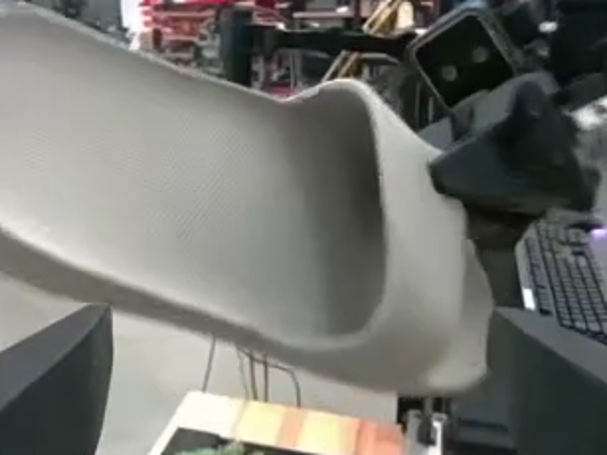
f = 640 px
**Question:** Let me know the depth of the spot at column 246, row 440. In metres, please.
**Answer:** The depth is 0.827 m.

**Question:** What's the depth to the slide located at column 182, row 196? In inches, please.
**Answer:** 8.7 in from the camera.

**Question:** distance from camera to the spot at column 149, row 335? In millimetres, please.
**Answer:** That's 2751 mm.

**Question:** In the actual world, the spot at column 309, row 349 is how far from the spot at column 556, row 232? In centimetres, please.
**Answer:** About 123.9 cm, straight-line.

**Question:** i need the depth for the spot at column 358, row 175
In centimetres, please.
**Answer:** The depth is 26.3 cm.

